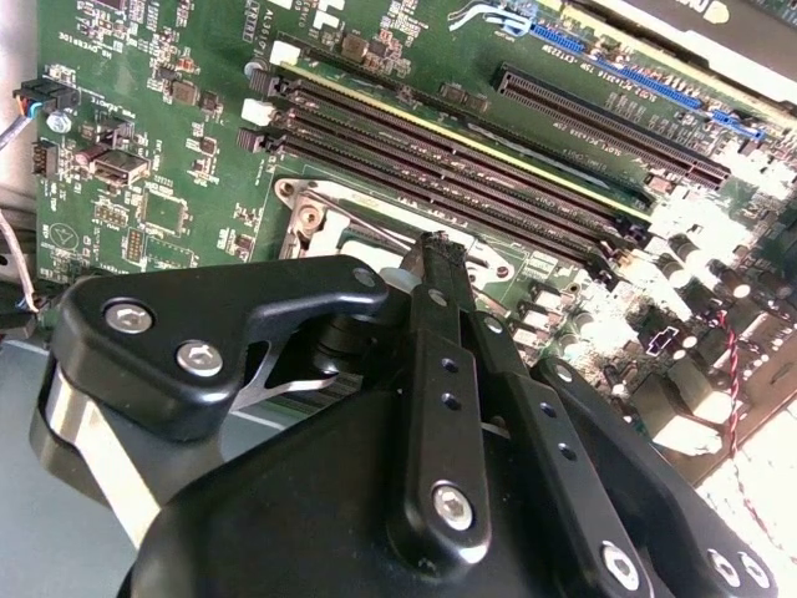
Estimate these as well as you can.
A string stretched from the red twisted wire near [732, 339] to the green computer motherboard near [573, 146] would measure 9.7 cm.
